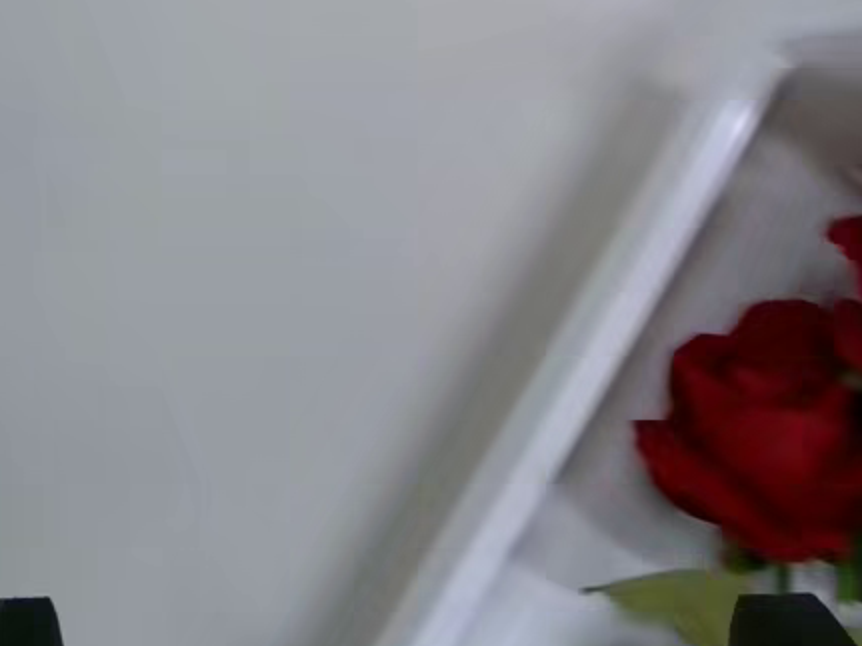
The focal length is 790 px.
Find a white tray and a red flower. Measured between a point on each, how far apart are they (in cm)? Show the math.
White tray: pixel (747, 191), depth ≈ 27.9 cm
Red flower: pixel (765, 435), depth ≈ 22.9 cm
Difference in the image plane ≈ 7.6 cm
Depth difference = 27.9 − 22.9 = 5.0 cm
Total distance = √(difference in the image plane² + depth difference²) = √(7.6² + 5.0²) = 9.1 cm
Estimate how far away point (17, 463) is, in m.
0.289
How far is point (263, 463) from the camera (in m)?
0.289
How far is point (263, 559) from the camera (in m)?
0.290
